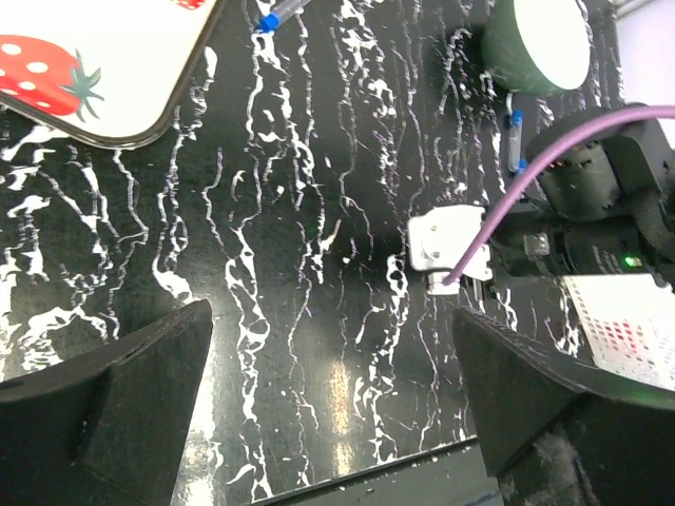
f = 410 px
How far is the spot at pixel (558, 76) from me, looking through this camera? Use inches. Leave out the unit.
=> 20
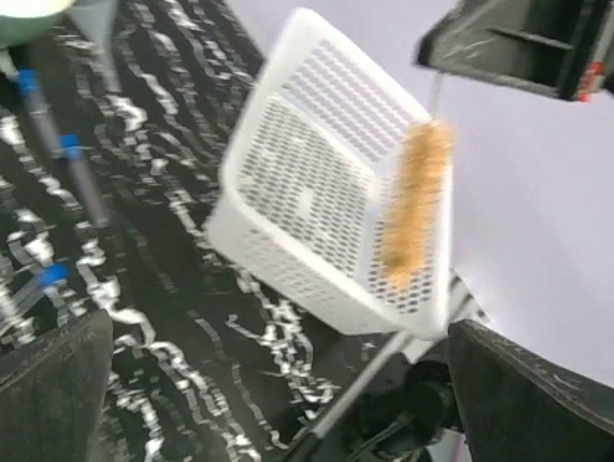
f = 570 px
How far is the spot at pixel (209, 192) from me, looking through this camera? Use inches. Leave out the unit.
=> 23
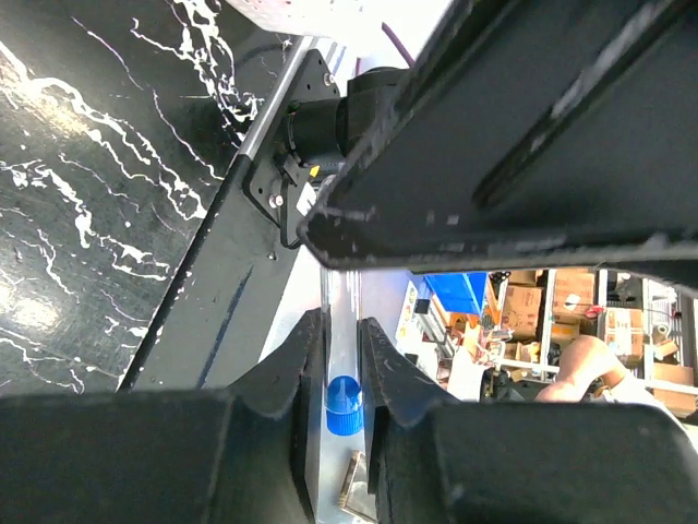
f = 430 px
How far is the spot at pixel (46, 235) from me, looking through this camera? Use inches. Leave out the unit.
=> 10
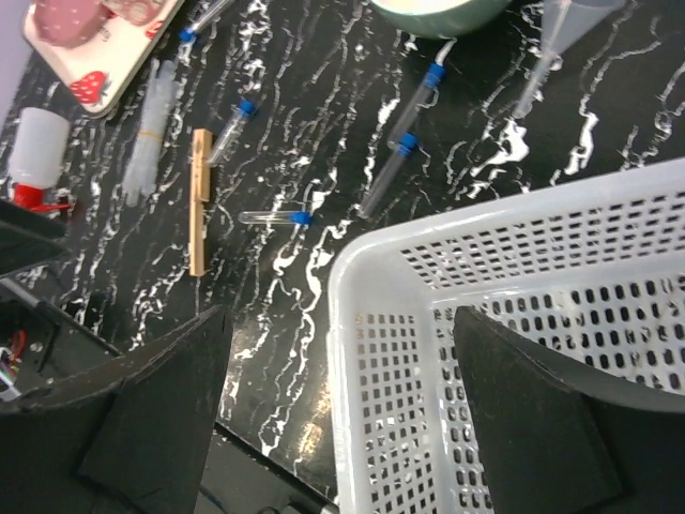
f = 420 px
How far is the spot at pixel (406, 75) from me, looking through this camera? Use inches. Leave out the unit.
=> 16
